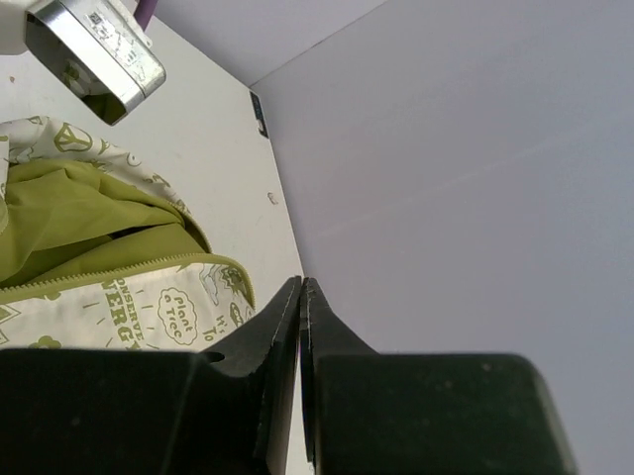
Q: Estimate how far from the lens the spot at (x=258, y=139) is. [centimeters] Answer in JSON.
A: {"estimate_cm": 79}
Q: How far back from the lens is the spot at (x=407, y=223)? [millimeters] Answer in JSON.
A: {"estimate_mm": 675}
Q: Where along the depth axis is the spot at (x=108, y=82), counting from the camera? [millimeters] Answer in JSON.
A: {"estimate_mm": 144}
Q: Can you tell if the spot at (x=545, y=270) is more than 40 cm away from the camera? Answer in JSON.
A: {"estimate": true}
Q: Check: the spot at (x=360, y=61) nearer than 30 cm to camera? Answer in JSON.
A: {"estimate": false}
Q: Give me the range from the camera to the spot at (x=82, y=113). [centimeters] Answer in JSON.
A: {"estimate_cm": 42}
